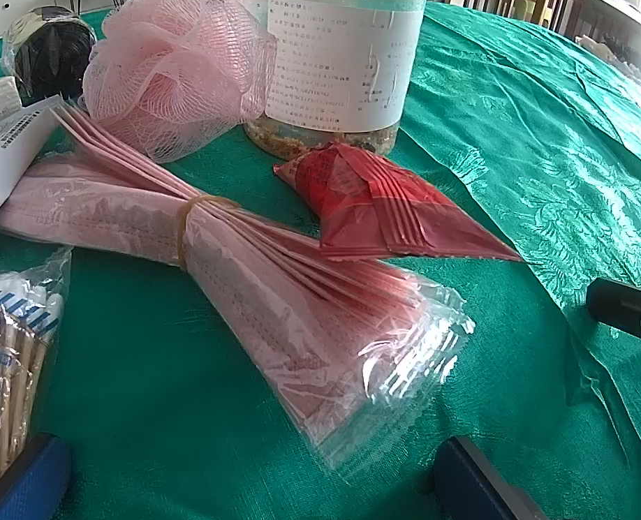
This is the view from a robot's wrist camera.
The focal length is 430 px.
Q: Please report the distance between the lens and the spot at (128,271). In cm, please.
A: 13.9 cm
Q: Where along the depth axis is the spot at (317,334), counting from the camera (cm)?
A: 10.3 cm
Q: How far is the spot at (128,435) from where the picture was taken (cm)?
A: 10.0 cm
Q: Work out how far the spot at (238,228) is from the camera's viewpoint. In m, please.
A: 0.119 m
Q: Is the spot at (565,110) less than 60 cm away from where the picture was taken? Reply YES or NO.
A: YES
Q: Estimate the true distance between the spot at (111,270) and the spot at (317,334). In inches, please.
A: 3.2 in
